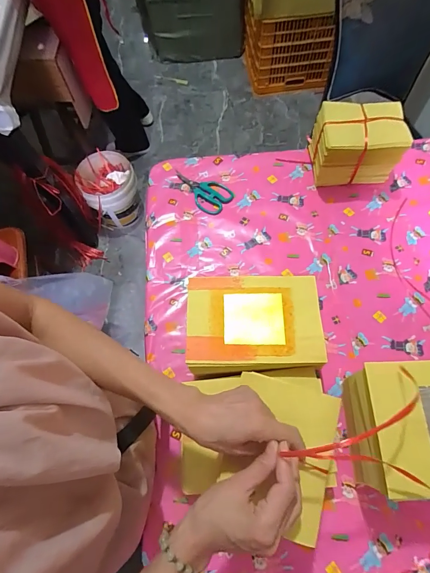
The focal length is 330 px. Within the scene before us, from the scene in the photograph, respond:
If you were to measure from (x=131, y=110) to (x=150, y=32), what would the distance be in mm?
701

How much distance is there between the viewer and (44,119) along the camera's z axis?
1.583 metres

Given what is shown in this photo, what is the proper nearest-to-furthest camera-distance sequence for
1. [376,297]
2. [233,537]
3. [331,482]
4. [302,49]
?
[233,537] < [331,482] < [376,297] < [302,49]

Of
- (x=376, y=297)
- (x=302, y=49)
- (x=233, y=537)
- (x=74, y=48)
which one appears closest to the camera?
(x=233, y=537)

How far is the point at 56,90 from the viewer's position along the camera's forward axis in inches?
50.11

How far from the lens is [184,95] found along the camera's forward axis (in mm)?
1910

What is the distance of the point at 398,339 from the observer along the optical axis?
63.4 centimetres

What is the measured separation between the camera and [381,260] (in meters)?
0.692

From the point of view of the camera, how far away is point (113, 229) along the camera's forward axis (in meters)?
1.623

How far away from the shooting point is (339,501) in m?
0.540

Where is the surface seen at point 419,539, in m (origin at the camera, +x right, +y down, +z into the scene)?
(0.319, 0.395, 0.516)

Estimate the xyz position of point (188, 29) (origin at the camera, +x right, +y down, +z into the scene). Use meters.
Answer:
(-0.153, -1.459, 1.872)

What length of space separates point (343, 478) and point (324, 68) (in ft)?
6.045

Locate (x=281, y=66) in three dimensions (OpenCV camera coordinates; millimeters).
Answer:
(339, -1124, 1685)

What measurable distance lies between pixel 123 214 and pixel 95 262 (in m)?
0.259

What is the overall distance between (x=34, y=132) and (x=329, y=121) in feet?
4.889

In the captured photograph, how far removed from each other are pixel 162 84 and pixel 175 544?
2.143m

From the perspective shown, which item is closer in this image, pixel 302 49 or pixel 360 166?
pixel 360 166

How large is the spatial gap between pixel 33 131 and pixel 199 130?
0.819 meters

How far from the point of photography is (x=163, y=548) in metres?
0.312

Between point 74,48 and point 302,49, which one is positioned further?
point 302,49

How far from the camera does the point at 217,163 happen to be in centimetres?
80.0

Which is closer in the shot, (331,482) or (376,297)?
(331,482)
